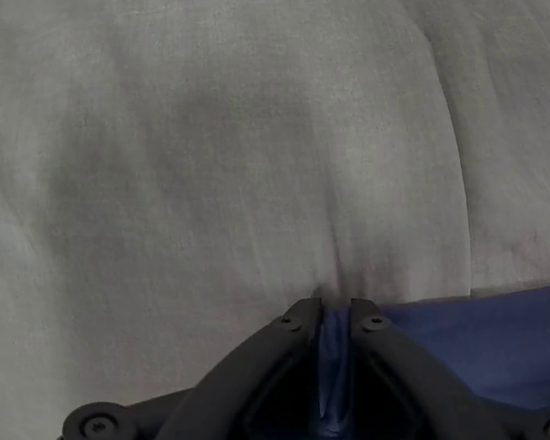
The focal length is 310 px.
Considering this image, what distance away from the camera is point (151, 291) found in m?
0.092

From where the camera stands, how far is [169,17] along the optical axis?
0.113 m

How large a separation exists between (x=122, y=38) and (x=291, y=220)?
4.20 inches

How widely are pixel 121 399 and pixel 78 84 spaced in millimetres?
117

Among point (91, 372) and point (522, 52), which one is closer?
point (91, 372)

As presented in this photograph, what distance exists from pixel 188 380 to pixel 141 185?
6.2 cm

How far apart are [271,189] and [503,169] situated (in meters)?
0.088

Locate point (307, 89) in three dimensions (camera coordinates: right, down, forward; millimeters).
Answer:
(11, -46, 104)

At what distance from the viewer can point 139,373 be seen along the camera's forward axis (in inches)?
3.44

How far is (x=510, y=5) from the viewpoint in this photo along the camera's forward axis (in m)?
0.117

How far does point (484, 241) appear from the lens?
0.303 ft

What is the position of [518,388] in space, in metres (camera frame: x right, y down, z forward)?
(0.092, 0.075, 0.090)

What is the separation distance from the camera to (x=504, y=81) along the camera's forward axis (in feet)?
0.346

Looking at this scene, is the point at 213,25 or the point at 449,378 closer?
the point at 449,378

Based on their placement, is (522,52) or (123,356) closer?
(123,356)

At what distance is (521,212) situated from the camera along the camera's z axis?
0.307 feet

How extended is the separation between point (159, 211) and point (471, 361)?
12.0cm

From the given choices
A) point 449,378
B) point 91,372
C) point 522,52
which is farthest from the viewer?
point 522,52

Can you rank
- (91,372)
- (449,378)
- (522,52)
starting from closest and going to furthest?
(449,378) → (91,372) → (522,52)

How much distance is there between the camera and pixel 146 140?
102mm

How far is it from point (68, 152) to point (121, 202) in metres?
0.033

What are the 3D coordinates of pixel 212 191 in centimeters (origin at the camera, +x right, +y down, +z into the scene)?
(-2.0, -0.8, 9.8)

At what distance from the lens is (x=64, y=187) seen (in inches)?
3.90
